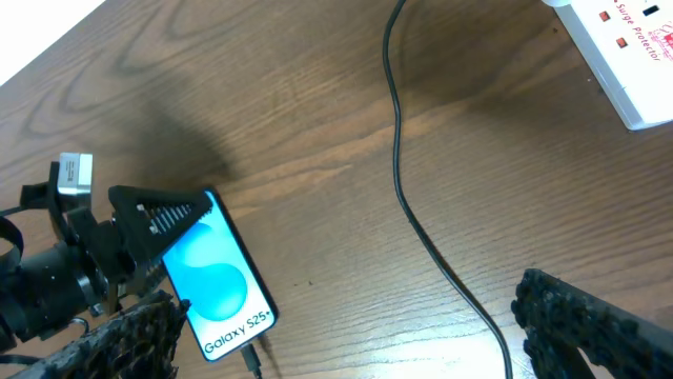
**Question:** Suppose you drive the end effector forward by 8 centimetres. Would you still come up short of the white adaptor? (Y/N)
**Answer:** Y

**Question:** So is the phone left of the fingers, or right of them?
**Answer:** left

**Question:** Move the jaws to point at the white adaptor: how far each way? [centimetres] Positive means left and down.
**Answer:** (-19.4, -7.3)

